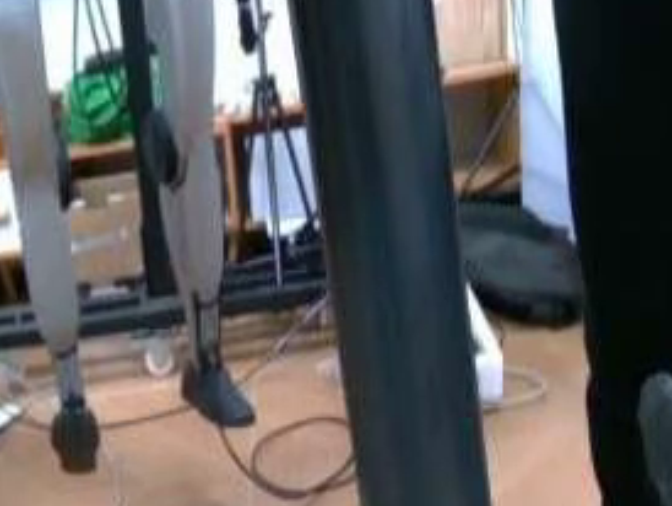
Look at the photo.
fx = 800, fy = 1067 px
Input: I'd like the distance from the camera to the table leg located at (403, 404). (Unit: m) Use a full sentence.
Output: From the viewpoint of this photo, the table leg located at (403, 404) is 0.25 m away.
Input: What's the distance between the table leg located at (403, 404) and pixel (312, 487)? (Unit: m) Use a full sentence.
Output: The distance separating the table leg located at (403, 404) and pixel (312, 487) is roughly 1.22 m.
Input: Of pixel (594, 249) and pixel (87, 18), which sits deeper in the scene? Use a full sentence.
Output: Of pixel (594, 249) and pixel (87, 18), the more distant from the viewpoint is pixel (87, 18).
Input: What distance is pixel (312, 487) from the camera at? (Unit: m) Use a full sentence.
Output: The camera's distance to pixel (312, 487) comes out to 1.43 m.
